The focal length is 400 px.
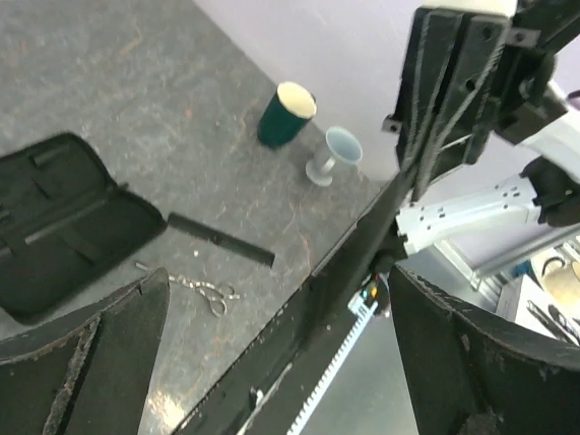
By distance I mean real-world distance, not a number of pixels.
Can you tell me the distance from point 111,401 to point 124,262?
18.84 inches

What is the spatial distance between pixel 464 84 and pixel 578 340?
0.877 m

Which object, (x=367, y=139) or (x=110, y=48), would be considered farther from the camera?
(x=367, y=139)

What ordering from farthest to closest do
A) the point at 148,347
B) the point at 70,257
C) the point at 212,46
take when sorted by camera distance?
the point at 212,46, the point at 70,257, the point at 148,347

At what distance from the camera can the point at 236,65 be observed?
890 mm

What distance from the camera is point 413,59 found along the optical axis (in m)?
0.281

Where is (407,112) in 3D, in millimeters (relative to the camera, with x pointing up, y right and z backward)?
(79, 89, -302)

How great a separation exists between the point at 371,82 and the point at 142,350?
83.4 cm

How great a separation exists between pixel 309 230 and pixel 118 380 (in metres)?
0.648

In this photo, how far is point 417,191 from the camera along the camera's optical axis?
0.256 meters

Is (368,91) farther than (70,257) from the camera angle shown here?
Yes

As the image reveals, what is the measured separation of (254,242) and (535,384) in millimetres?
611

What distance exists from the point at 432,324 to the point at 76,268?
0.496m

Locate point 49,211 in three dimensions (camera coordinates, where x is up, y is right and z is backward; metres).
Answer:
(0.007, -0.314, -0.509)

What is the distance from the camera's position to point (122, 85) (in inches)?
27.34

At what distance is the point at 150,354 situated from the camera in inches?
4.93

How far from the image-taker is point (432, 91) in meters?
0.264

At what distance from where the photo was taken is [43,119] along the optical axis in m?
0.584

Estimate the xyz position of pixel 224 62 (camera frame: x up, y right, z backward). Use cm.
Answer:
(34.2, -14.4, -87.7)

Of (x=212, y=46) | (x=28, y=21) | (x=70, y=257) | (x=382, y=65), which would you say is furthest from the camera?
(x=212, y=46)

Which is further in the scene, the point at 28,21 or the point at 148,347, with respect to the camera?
the point at 28,21

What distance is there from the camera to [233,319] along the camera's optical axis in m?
0.576

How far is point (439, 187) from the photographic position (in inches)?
35.65
